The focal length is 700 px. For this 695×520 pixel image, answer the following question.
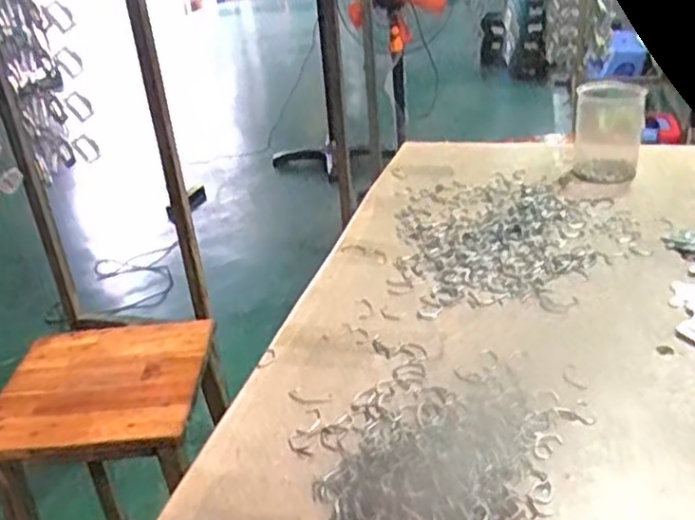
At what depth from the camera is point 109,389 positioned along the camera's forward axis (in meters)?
1.02

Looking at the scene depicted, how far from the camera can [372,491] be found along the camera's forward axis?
1.692 ft

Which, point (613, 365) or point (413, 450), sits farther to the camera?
point (613, 365)

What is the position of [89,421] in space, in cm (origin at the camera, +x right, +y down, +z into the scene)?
(-35.7, 22.4, 97.7)

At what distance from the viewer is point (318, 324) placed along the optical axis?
805 millimetres

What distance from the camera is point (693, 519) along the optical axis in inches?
20.89

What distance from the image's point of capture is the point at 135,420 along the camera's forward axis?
0.97 metres

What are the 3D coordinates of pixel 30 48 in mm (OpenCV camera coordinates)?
(-556, -371, 1239)

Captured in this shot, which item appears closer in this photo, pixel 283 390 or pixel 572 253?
pixel 283 390

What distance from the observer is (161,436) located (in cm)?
93.8

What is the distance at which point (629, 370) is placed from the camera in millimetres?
699

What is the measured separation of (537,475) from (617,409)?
12.3 cm

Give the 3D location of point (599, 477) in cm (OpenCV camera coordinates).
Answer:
(20.7, 17.9, 57.8)

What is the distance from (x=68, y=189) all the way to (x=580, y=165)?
2180mm

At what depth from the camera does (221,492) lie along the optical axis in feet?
1.96

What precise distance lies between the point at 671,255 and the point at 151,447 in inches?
28.53

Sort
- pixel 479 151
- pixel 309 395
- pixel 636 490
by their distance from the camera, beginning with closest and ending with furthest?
pixel 636 490 < pixel 309 395 < pixel 479 151

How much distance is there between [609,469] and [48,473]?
1.37 metres

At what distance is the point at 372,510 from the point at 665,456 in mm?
264

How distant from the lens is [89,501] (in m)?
1.59

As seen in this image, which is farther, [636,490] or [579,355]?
[579,355]

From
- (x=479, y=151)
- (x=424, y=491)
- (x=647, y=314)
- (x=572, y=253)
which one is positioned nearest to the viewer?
(x=424, y=491)

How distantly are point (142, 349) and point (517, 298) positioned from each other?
60.0 cm
